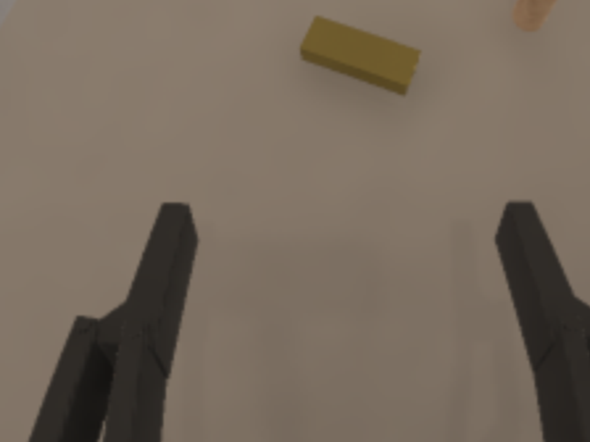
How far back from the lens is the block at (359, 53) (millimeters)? 236 mm.
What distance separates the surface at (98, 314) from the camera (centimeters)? 24.6 cm.
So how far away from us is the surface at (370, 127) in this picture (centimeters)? 24.4 cm.
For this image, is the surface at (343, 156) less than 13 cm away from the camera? No.
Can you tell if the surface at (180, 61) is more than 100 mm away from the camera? Yes.
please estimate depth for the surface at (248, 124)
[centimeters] 25.1 cm.
